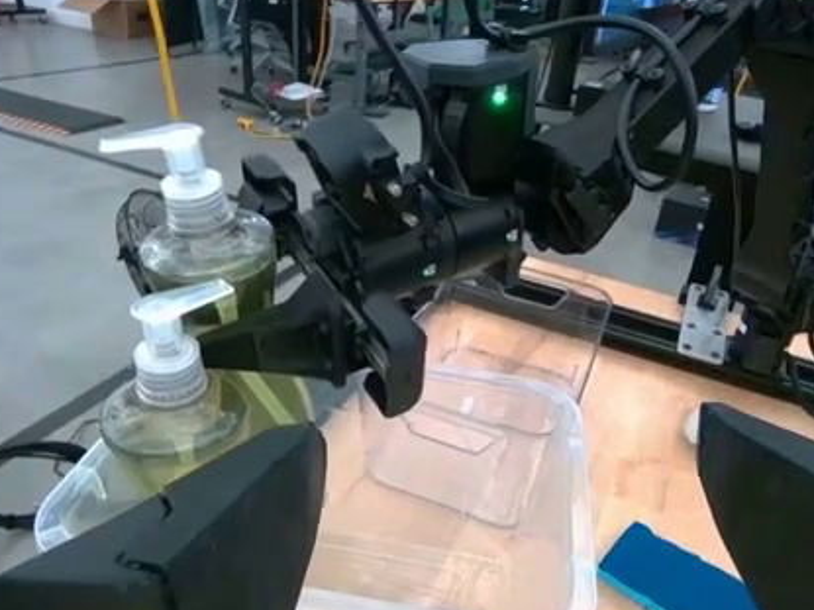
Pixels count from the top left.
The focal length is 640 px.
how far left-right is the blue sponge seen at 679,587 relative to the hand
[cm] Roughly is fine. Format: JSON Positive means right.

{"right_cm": 15}

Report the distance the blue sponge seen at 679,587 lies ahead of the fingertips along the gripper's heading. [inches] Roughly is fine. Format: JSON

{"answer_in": 10}

